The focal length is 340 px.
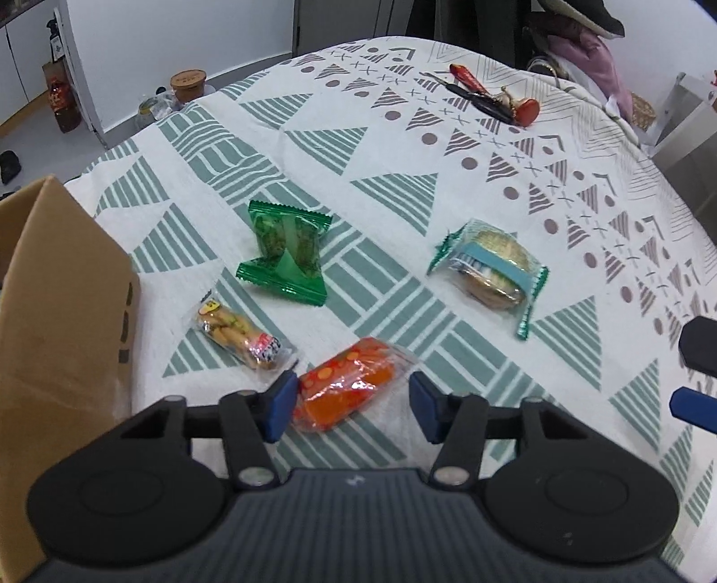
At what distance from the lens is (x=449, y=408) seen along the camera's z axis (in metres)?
0.097

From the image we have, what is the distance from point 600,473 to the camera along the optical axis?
49 mm

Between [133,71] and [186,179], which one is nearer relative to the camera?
[186,179]

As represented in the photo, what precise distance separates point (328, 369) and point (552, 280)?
180mm

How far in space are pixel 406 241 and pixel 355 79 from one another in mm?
246

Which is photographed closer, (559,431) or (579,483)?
(579,483)

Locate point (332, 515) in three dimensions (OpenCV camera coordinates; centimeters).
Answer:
(-0.4, 3.8, 5.0)

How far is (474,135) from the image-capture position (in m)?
0.298

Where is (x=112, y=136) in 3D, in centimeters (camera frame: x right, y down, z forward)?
(-89.0, -59.6, 87.8)

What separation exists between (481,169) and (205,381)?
27.5cm

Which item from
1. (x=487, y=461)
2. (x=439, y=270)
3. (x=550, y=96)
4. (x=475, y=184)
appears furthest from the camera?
(x=550, y=96)

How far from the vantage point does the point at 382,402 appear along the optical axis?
0.549 feet

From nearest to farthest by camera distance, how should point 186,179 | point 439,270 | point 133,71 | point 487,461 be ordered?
1. point 487,461
2. point 439,270
3. point 186,179
4. point 133,71

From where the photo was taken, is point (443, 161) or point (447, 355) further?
point (443, 161)

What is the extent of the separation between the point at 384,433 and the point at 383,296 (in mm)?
82

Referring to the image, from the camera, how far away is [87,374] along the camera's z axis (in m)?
0.107

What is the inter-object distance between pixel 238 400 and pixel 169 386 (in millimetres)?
93

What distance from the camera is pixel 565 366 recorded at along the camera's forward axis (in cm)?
18.4

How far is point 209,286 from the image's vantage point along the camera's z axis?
195 mm

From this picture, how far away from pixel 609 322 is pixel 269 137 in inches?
12.82

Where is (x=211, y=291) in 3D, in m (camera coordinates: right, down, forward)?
(-0.087, -0.004, 0.192)

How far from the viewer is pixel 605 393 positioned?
17.4 centimetres

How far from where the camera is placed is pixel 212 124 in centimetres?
27.3
